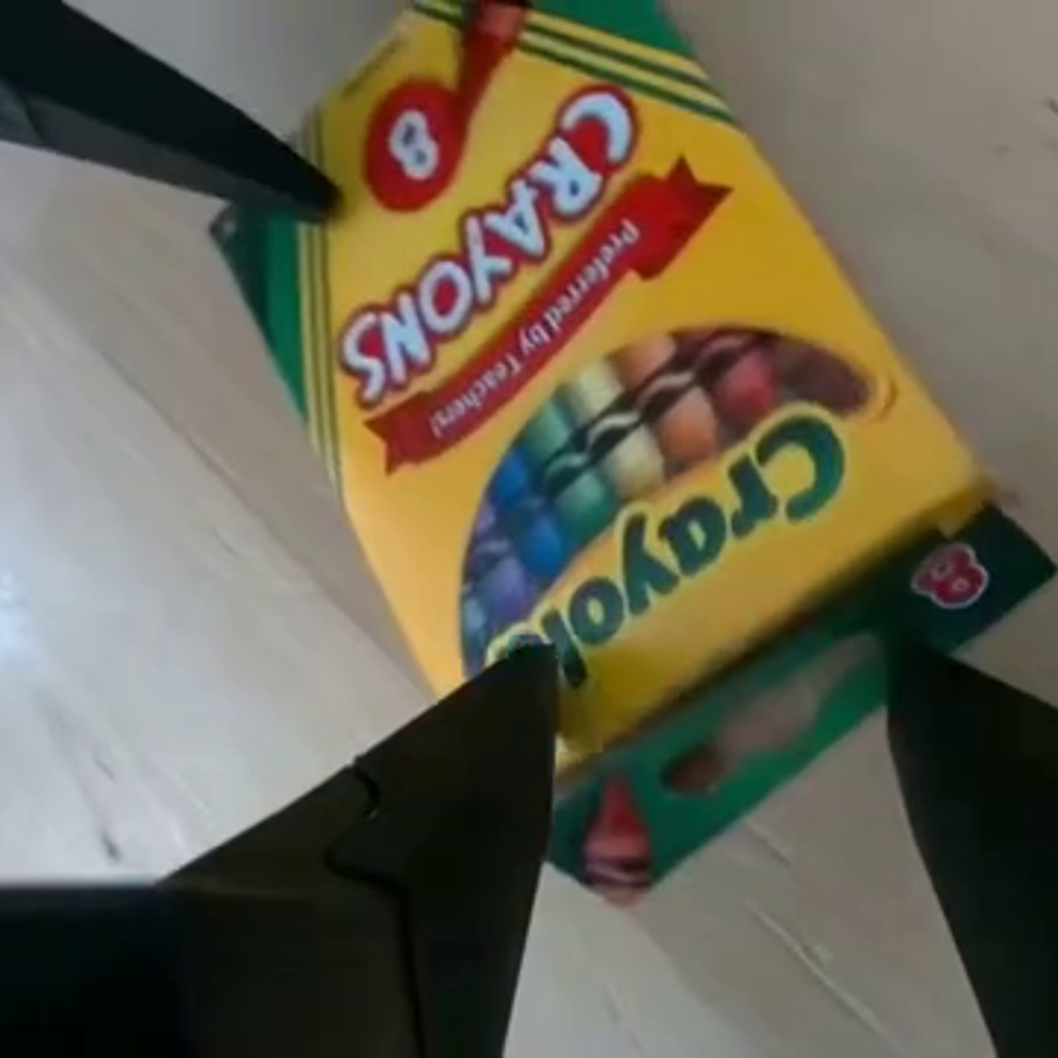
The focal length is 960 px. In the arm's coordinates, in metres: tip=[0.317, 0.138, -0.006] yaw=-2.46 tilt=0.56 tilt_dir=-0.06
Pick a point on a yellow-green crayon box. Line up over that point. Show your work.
Yellow-green crayon box: pixel (659, 471)
Spot straight below the gripper: (738, 686)
Offset right in the picture ≈ -0.007 m
Offset up in the picture ≈ 0.023 m
Picture right, in the arm's axes = (cos(yaw), sin(yaw)) = (cos(-2.46), sin(-2.46)) = (-0.777, -0.630)
Picture up, in the arm's axes = (-sin(yaw), cos(yaw)) = (0.630, -0.777)
Move = offset right * picture right + offset up * picture up = -0.007 * (-0.777, -0.630) + 0.023 * (0.630, -0.777) = (0.020, -0.013) m
Target = tip + move = (0.317, 0.138) + (0.020, -0.013) = (0.337, 0.125) m
Length of the move = sqrt(0.020^2 + (-0.013)^2) = 0.024 m
Lined up before the move (within 0.02 m)? 0.024 >= 0.02, so no
